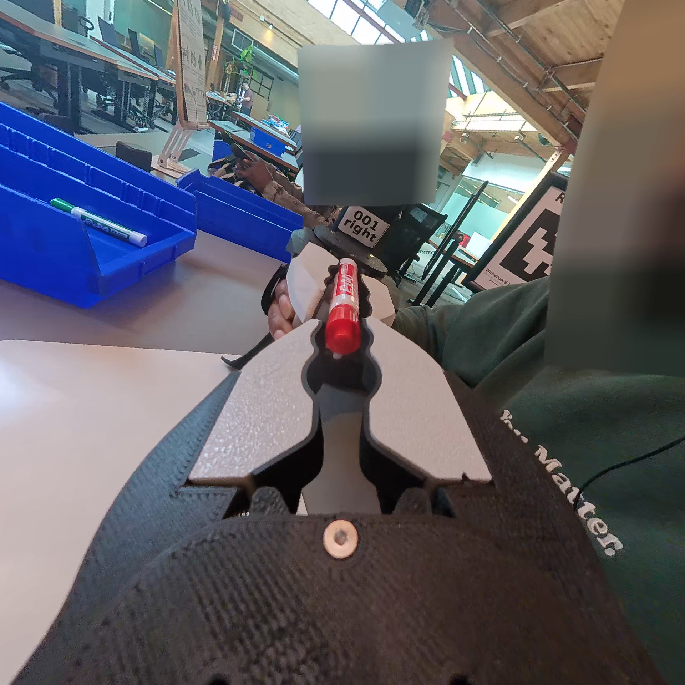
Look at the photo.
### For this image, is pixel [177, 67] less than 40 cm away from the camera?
No.

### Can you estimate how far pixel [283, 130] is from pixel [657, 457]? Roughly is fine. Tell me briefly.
About 615 cm.

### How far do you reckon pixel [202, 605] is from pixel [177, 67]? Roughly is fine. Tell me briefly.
Around 109 cm, point to point.

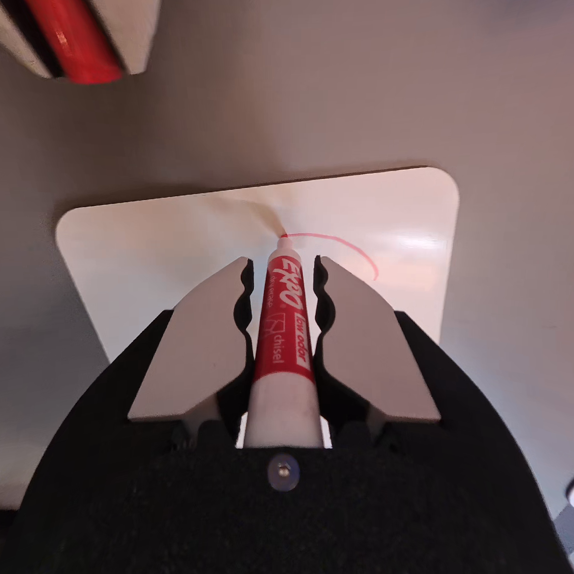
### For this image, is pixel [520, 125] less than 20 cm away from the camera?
Yes.

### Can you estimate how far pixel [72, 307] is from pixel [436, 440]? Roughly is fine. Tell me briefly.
About 21 cm.

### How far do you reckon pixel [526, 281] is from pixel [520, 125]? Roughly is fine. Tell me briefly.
Around 9 cm, point to point.

